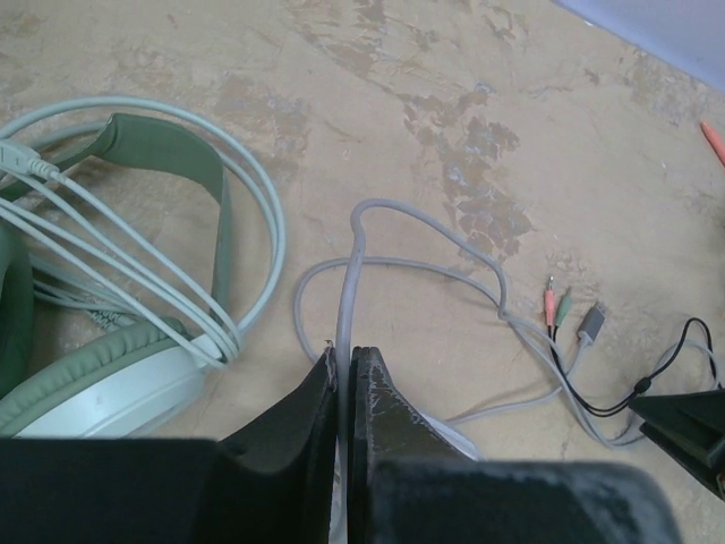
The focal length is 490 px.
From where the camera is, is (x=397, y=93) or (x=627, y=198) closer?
(x=397, y=93)

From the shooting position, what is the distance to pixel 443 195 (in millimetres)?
426

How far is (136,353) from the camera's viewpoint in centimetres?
23.3

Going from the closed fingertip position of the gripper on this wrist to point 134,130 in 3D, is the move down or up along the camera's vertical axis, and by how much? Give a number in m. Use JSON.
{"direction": "up", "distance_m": 0.112}

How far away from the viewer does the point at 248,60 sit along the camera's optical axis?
1.239 ft

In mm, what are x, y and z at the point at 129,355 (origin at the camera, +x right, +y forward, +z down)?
(-109, 231, 39)

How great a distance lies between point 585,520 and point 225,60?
1.312 ft

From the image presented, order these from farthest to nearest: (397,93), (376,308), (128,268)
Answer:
1. (397,93)
2. (376,308)
3. (128,268)

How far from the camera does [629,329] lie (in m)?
0.488

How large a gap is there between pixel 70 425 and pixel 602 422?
0.436 m

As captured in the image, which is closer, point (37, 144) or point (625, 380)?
point (37, 144)

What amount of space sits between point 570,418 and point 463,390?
120mm

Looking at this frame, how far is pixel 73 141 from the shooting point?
322 mm

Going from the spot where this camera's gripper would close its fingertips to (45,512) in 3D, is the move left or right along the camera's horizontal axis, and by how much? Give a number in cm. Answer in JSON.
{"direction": "left", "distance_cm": 1.9}

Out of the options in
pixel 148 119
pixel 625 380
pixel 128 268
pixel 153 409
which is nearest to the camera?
pixel 153 409

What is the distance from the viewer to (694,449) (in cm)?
36.3

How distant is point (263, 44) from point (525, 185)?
0.266m

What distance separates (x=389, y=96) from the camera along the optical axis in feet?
1.384

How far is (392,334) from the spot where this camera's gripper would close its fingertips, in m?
0.239

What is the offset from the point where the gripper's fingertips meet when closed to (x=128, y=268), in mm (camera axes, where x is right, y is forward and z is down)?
(-118, 105, -28)

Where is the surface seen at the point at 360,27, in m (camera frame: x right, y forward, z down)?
(-0.001, 0.423, -0.212)

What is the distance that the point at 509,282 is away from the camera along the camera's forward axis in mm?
438

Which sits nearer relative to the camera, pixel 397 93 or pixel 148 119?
pixel 148 119

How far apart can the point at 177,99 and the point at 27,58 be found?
0.090 m

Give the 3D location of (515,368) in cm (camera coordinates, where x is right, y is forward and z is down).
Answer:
(13.6, 42.5, 8.6)

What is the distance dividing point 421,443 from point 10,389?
247 mm

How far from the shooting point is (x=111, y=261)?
0.251 metres
